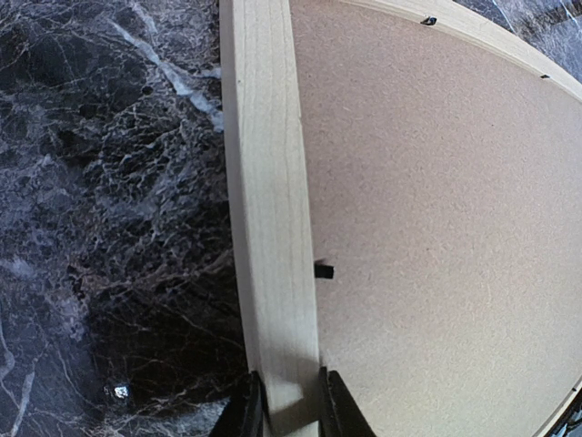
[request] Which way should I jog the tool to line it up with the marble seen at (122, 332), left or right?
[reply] left
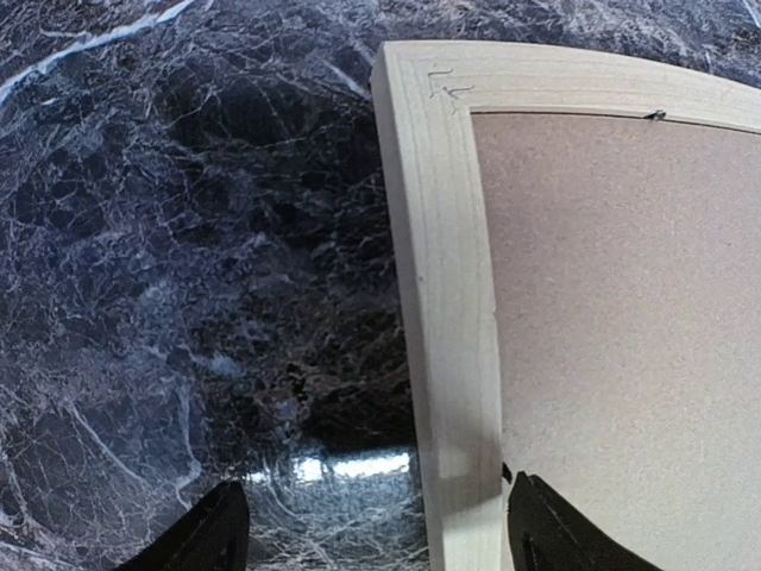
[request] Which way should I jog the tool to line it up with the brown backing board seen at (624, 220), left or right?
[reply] right
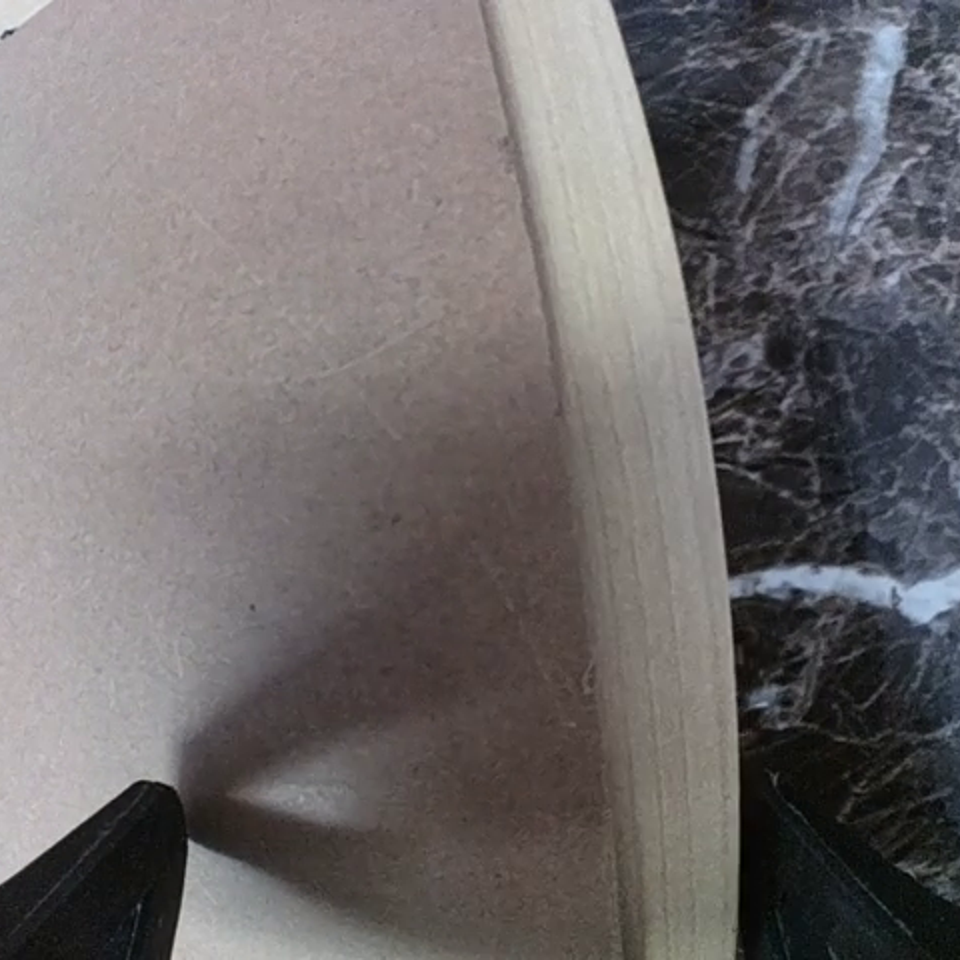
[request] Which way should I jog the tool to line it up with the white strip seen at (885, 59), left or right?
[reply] right
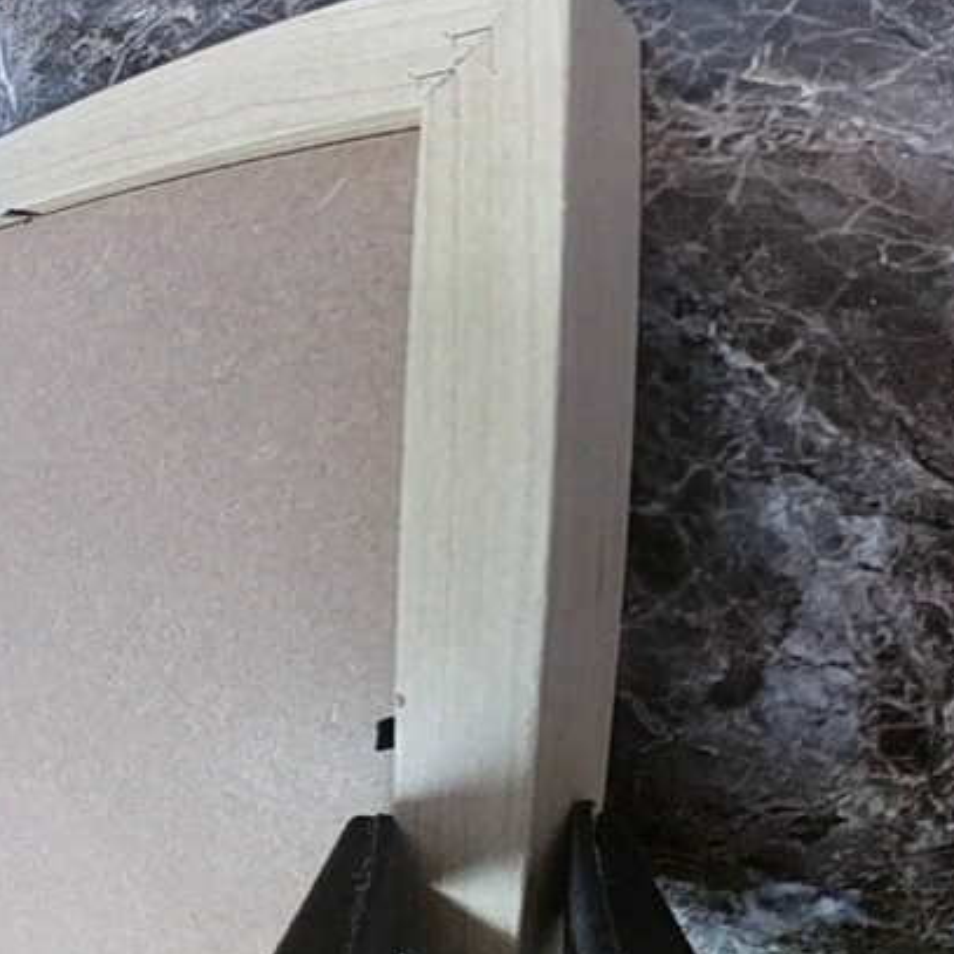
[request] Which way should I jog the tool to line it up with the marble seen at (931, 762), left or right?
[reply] right
